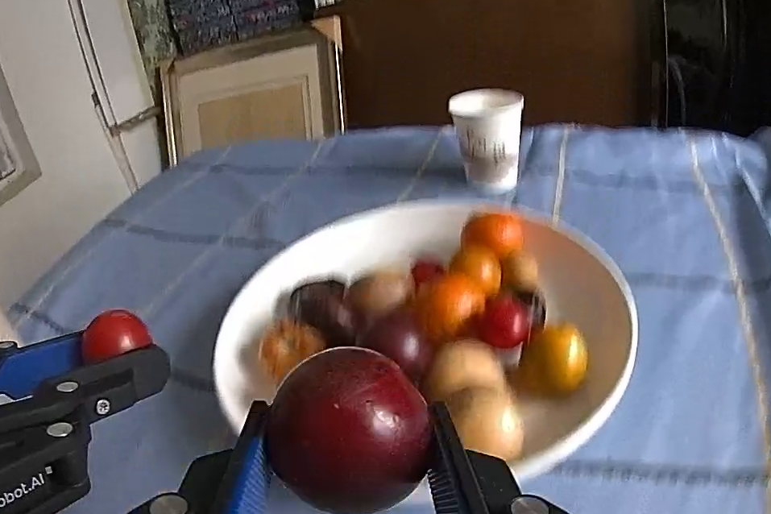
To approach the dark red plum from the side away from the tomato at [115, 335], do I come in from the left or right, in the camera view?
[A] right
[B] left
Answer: [A] right
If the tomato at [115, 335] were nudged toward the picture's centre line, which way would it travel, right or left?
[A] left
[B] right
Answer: [B] right
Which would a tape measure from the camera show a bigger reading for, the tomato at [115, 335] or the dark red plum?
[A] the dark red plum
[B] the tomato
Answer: [B] the tomato
